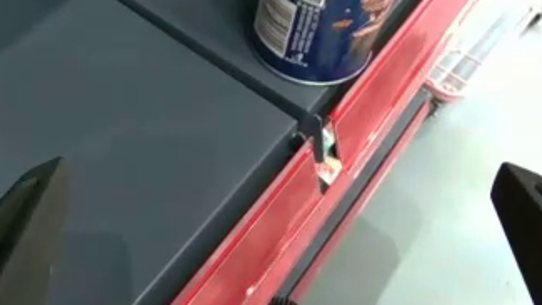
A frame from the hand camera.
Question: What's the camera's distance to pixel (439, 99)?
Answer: 1.42 m.

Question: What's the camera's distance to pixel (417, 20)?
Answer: 0.33 m.

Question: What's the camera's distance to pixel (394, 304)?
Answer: 1.20 m.

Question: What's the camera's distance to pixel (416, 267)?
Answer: 1.25 m.

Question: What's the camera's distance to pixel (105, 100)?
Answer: 0.26 m.

